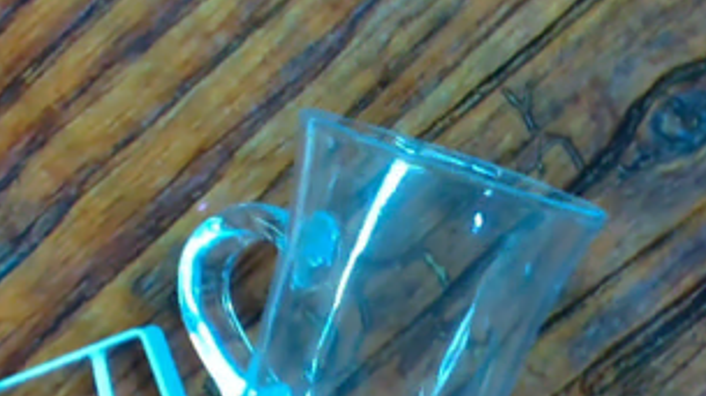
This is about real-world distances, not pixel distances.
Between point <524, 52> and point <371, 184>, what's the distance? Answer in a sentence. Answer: It's about 7.1 centimetres.
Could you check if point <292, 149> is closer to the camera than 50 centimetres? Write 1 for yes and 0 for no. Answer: 1
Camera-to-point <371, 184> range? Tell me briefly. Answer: Roughly 31.1 centimetres.
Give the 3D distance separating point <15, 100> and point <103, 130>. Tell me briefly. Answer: Approximately 3.4 centimetres.
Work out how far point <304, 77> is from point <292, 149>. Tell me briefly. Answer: Looks like 2.4 centimetres.
